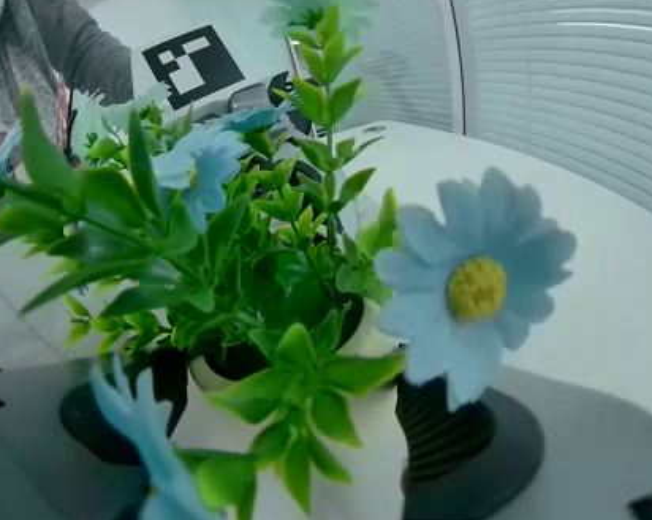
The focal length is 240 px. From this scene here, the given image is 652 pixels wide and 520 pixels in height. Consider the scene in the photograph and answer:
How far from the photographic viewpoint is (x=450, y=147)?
0.398 metres

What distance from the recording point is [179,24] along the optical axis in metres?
1.289

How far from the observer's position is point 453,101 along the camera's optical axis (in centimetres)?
48.4

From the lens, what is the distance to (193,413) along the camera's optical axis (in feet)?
0.454

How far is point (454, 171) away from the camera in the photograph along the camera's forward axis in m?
0.325

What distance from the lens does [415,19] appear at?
45.0 centimetres

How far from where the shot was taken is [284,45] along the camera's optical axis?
1676mm

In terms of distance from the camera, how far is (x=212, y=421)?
0.134 meters

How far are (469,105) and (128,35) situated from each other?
109.36 inches

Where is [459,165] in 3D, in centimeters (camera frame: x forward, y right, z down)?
(33.8, 21.2, -14.1)

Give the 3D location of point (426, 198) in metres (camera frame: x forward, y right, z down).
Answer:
(0.286, 0.126, -0.074)

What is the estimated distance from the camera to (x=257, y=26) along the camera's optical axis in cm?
150.9

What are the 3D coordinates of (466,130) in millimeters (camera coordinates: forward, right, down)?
(512, 358, -309)

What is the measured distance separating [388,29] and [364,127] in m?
0.356
